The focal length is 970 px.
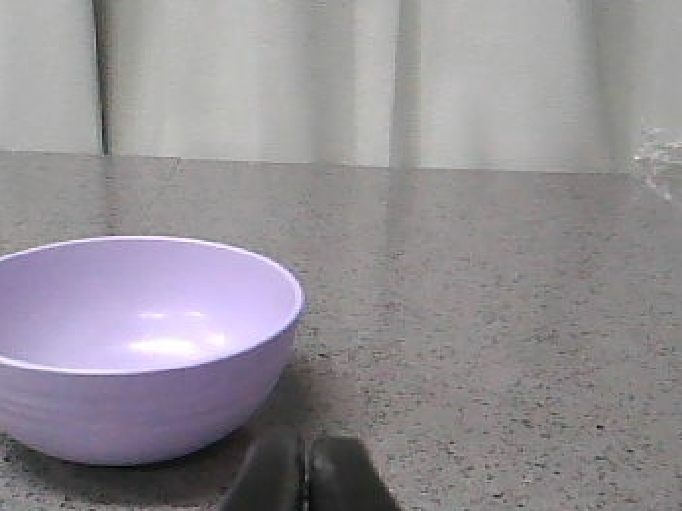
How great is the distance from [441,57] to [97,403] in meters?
0.547

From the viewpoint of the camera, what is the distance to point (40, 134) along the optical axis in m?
0.791

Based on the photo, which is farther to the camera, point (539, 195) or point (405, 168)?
point (405, 168)

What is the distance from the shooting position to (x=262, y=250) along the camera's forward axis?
59.6cm

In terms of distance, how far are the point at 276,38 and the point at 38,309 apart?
1.410 feet

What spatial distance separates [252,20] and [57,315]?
16.82 inches

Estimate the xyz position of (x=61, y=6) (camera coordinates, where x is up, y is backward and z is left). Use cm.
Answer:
(19.1, -75.2, 21.5)

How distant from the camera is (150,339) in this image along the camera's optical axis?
0.415 m

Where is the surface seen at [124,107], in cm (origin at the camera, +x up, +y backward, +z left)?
(12.1, -79.7, 17.7)

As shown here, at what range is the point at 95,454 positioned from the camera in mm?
329

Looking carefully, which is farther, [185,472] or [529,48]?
[529,48]

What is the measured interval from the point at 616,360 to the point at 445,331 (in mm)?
82

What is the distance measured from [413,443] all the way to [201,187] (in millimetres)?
379

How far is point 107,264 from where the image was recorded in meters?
0.417

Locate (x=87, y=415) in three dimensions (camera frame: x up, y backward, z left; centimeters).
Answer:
(-5.2, -31.2, 8.1)

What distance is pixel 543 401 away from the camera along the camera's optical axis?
0.424 metres

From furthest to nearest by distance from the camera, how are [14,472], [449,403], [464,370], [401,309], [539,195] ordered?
1. [539,195]
2. [401,309]
3. [464,370]
4. [449,403]
5. [14,472]

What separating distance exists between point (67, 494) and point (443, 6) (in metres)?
0.549

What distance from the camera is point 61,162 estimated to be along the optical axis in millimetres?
767

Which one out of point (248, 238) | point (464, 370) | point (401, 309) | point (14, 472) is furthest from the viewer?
point (248, 238)

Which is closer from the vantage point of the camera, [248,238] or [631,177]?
[248,238]

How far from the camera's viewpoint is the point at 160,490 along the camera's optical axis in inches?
13.59

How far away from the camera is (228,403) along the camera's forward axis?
33.3 cm
